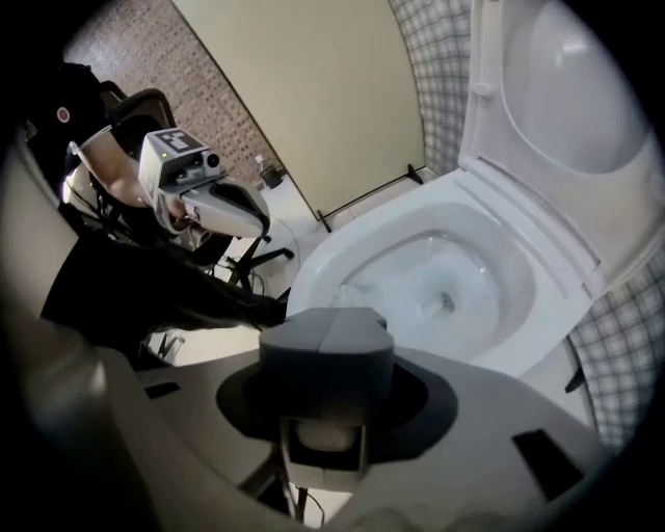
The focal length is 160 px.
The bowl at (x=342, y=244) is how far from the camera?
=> 0.304 m
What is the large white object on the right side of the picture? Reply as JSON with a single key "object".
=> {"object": "toilet"}
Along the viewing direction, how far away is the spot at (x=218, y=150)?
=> 1.507 m
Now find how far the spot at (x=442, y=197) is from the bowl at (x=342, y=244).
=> 0.229 m
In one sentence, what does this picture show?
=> It shows a close view of an open white toilet, with a person holding a white and grey device off to the left.
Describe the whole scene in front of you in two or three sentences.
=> A white toilet with its lid raised stands on the right, with a grey and white checked surface behind it and a plain cream panel beside it. On the left, a person in dark clothing holds a white and grey device with a black-and-white square marker on top. Part of a grey gripper or its mount fills the bottom of the view.
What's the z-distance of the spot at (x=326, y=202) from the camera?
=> 0.970 m
